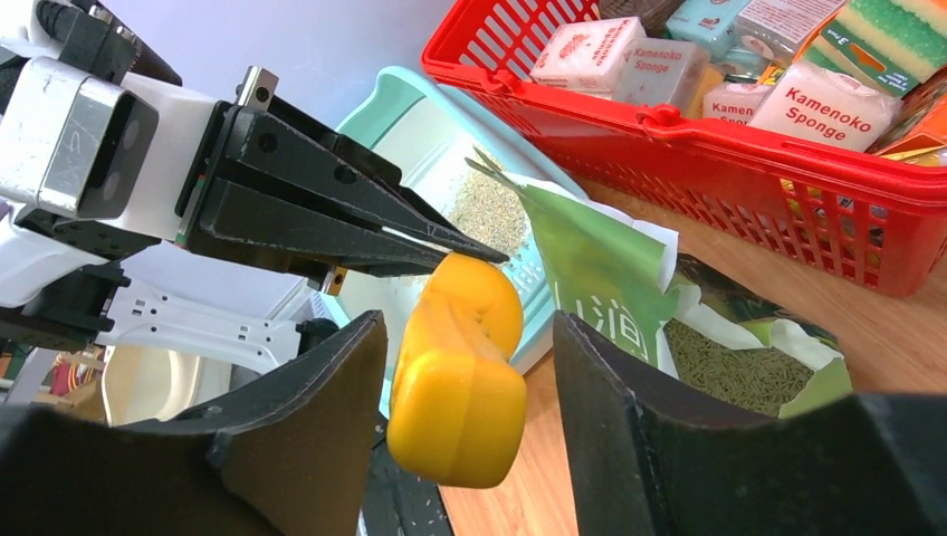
Question: How far are the pincers' tips from the yellow scoop seen at (458, 388)? In cm, please.
Answer: Around 3.6 cm

